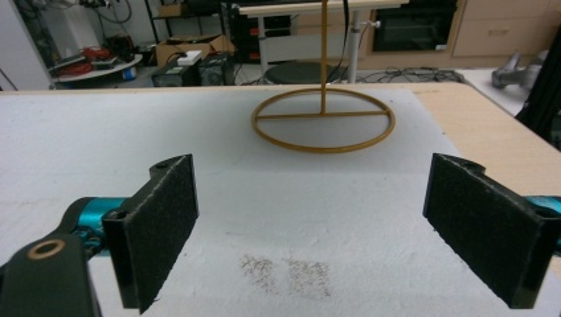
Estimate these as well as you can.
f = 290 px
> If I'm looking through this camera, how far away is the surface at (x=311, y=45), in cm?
Roughly 186.0 centimeters
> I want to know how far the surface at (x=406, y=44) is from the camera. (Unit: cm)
Roughly 237.8 centimeters
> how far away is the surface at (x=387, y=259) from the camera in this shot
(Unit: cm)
Roughly 16.6 centimeters
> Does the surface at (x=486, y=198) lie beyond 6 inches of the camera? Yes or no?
No
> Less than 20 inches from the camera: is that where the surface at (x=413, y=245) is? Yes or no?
Yes
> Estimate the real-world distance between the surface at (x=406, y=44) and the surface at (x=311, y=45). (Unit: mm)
Roughly 1017 millimeters
